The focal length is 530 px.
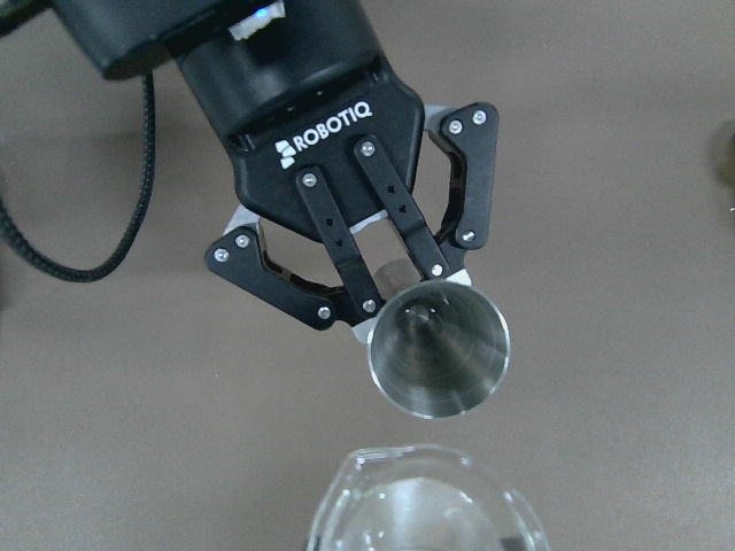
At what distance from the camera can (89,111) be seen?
41.1cm

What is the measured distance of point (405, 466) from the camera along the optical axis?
0.37 metres

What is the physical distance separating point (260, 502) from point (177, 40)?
327 millimetres

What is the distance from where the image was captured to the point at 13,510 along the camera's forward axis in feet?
1.20

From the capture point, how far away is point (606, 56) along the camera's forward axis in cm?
42.3

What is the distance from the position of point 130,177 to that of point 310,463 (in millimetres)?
252

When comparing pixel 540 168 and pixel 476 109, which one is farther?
pixel 540 168

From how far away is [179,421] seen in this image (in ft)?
1.24

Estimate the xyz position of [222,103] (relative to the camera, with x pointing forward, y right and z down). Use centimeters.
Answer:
(18.6, -5.1, -6.0)

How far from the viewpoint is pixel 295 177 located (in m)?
0.20

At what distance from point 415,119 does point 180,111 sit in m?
0.27

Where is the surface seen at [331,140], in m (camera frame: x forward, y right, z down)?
(0.202, -0.014, -0.051)

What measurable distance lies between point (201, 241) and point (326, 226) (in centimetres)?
22.1

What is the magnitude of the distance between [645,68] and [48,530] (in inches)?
22.10

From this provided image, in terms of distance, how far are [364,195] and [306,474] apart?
0.792ft

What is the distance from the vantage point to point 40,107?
411mm

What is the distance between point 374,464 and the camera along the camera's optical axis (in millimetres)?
373

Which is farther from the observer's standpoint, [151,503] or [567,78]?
[567,78]

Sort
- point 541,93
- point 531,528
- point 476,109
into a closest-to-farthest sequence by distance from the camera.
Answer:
point 476,109 < point 531,528 < point 541,93

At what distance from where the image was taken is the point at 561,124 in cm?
41.4

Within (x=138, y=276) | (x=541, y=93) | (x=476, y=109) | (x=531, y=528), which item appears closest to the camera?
(x=476, y=109)

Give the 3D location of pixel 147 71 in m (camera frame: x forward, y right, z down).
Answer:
(0.135, -0.056, -0.051)

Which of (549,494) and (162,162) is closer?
(549,494)
